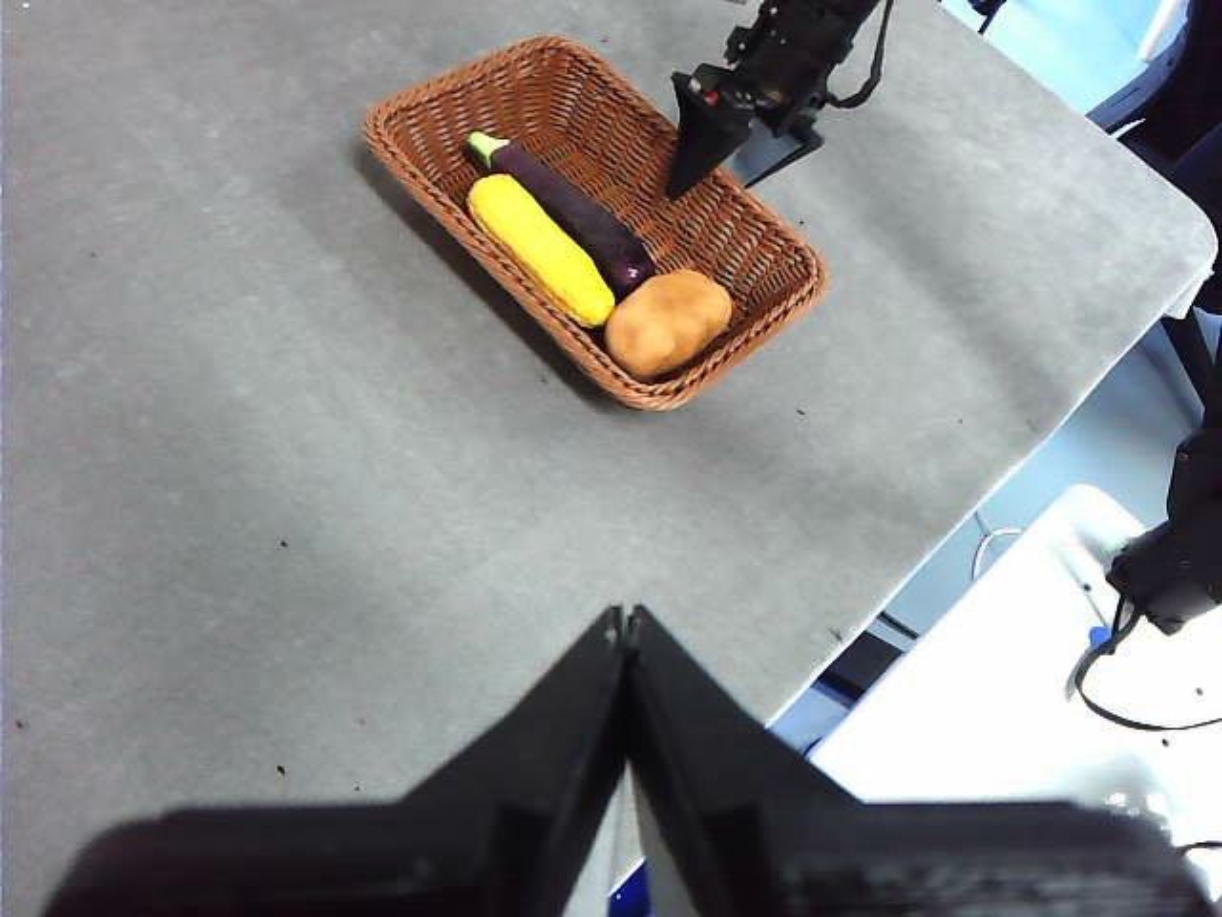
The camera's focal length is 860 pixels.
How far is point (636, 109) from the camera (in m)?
0.624
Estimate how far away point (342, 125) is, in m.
0.652
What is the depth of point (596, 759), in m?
0.098
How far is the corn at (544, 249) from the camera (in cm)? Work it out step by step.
True span ≈ 12.6 cm
Endpoints: (476, 181), (609, 314)
Span in pixels = √((609 - 476)² + (314 - 181)²) = 188 px
Distance = focal length · true span / span in pixels = 860 · 12.6 / 188 = 57.6 cm
